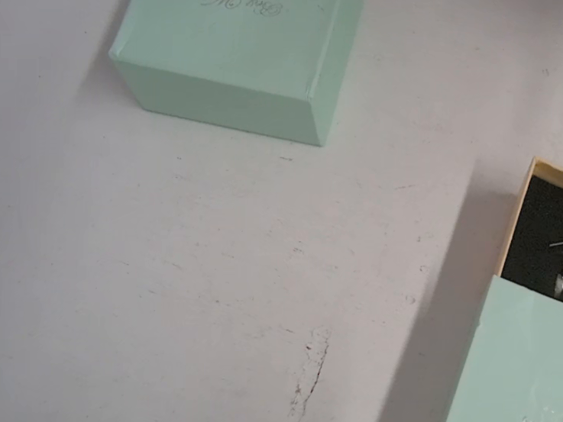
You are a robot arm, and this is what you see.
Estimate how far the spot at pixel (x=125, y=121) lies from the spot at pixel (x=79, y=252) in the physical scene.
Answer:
6.6 cm.
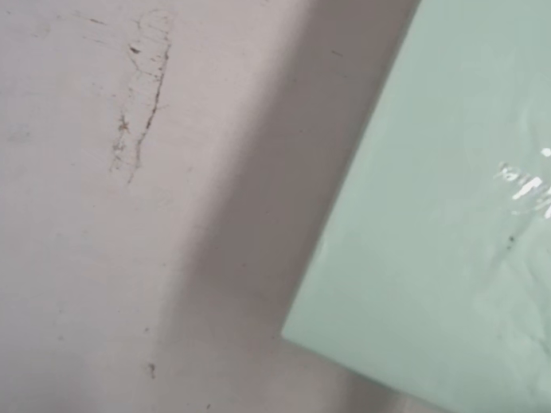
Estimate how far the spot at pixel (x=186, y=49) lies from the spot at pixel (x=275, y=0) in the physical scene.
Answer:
2.6 cm.
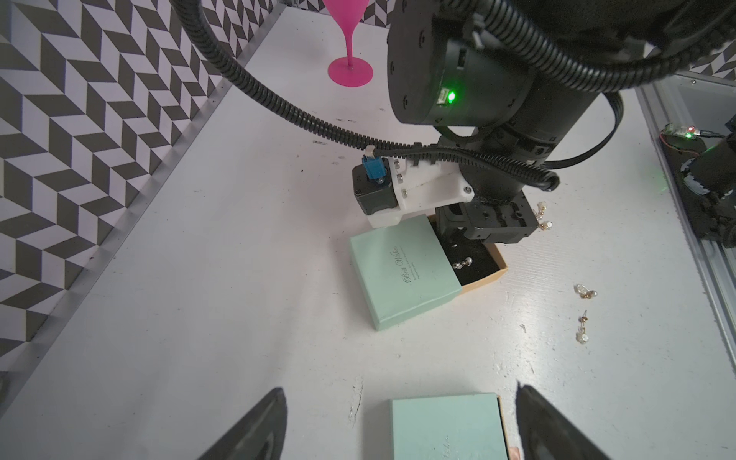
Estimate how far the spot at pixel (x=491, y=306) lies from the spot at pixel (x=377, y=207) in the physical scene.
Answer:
17.1 cm.
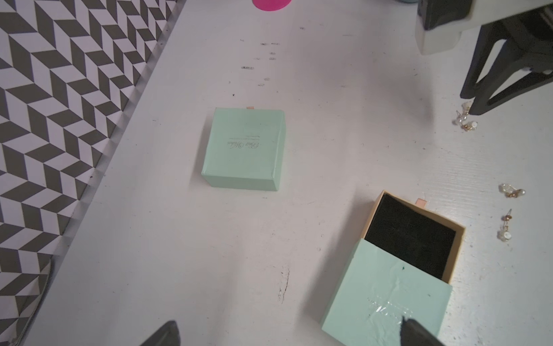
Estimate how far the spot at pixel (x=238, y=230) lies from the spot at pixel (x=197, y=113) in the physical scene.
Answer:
18.6 cm.
